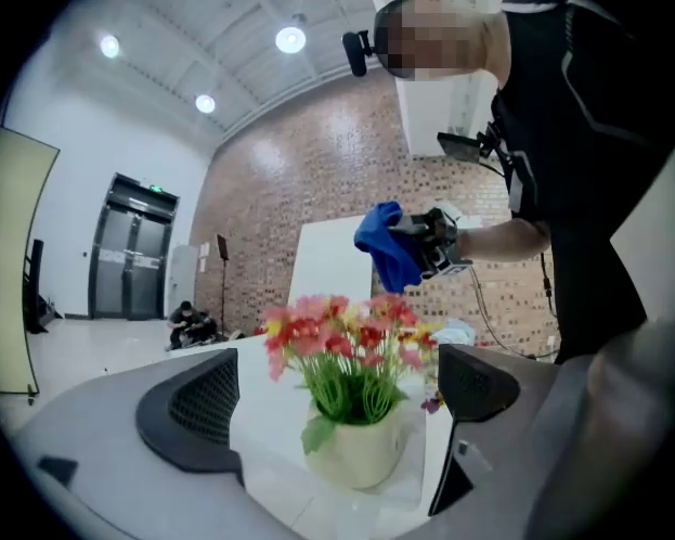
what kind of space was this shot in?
It's a large indoor room with a high white ceiling and round ceiling lights.
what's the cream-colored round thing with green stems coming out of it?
a flower pot
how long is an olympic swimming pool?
50 meters
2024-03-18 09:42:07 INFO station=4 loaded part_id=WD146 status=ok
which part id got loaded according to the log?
The part id loaded was WD146.
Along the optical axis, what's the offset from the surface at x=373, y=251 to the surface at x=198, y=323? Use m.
The surface at x=198, y=323 sits 1.82 m further back.
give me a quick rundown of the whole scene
A potted bunch of red and pink flowers sits between the gripper's jaws, over a white surface. A person in dark clothes on the right is using a hand-worn device that has some blue fabric in it. Behind them are a brick wall, a set of dark double doors and someone low to the floor.
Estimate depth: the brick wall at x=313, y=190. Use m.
2.07 m or so.
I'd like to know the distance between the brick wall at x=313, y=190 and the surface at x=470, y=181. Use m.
Roughly 1.89 m in a straight line.
